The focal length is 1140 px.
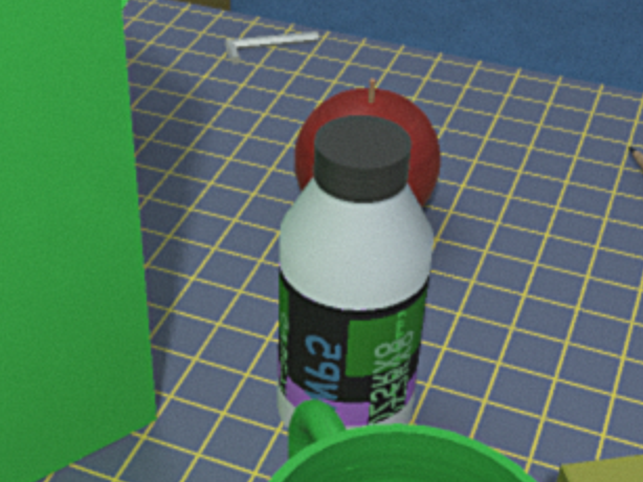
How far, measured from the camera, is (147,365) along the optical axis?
39.7 cm

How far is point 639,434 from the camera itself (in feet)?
1.387

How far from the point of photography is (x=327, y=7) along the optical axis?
237.5 cm

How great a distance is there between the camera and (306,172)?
0.487 meters

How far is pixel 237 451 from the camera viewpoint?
0.408 metres
